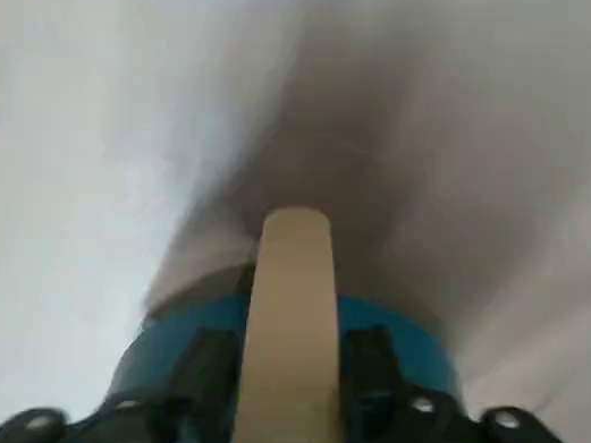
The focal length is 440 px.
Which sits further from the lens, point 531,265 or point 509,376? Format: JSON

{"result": "point 509,376"}

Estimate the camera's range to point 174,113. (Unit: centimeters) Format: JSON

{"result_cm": 20.2}

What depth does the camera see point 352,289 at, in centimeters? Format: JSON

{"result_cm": 26.8}

